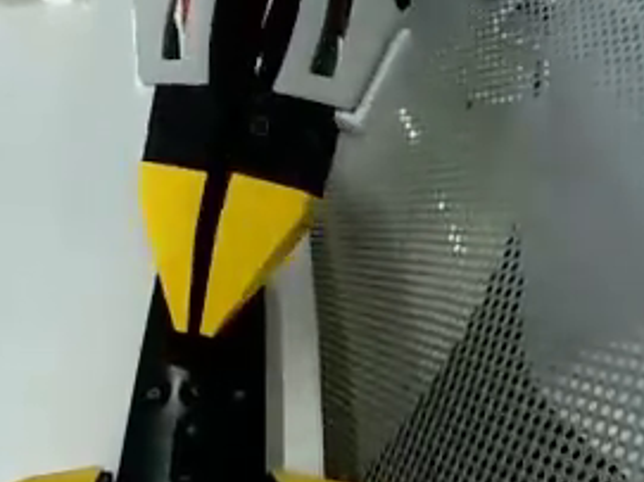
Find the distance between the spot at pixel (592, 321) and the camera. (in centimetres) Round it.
~15 centimetres.
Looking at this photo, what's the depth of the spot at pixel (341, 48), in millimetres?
~118 millimetres.
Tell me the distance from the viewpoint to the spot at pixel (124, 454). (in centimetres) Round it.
~11 centimetres.
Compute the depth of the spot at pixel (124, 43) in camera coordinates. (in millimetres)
~372 millimetres.
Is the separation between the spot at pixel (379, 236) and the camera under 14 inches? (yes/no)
Yes.
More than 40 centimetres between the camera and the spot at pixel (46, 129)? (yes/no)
No.
